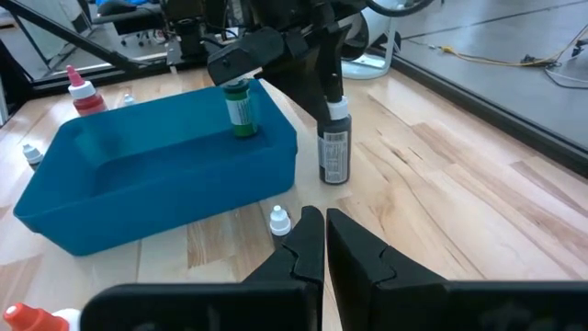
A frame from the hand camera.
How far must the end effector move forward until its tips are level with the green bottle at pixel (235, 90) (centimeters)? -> About 29.6 cm
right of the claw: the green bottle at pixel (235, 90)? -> No
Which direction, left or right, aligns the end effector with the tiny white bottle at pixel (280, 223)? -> Left
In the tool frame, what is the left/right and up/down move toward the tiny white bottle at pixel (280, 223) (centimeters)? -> Left 2.2 cm and down 7.7 cm
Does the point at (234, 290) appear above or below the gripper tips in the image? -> Below
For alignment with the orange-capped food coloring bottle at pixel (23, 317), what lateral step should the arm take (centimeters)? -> Left 11.6 cm
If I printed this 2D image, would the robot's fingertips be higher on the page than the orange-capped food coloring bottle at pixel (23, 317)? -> Yes
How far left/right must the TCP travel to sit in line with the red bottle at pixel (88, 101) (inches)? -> Left 11.2 in
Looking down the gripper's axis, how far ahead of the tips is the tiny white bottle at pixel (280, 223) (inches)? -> About 4.8 in
